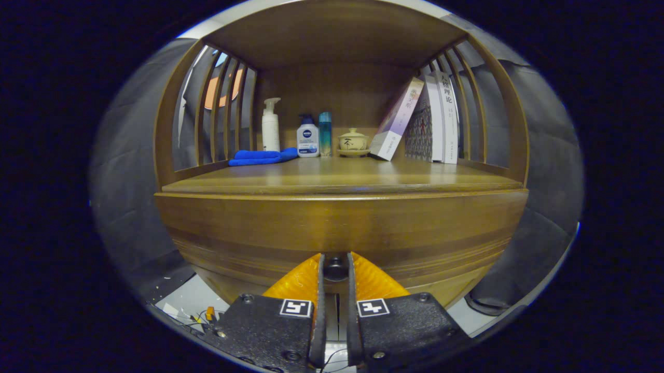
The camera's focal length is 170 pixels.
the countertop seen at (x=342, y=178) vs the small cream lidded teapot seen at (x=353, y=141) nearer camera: The countertop
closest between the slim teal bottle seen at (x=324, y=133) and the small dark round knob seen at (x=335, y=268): The small dark round knob
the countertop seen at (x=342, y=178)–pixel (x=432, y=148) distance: 9.9 inches
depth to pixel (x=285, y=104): 17.0 inches
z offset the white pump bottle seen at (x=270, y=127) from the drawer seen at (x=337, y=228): 9.5 inches
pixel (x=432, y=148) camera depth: 11.9 inches
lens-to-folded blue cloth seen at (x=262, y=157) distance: 13.3 inches
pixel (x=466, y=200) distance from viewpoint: 5.4 inches
